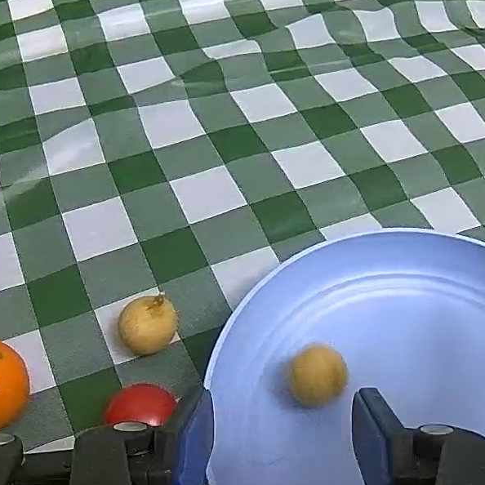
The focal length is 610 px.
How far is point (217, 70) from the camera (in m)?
0.391
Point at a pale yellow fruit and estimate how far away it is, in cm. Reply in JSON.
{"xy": [318, 371], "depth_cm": 24.9}
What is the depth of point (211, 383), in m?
0.234
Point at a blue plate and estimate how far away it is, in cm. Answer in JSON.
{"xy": [417, 327], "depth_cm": 28.9}
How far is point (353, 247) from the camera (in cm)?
28.9
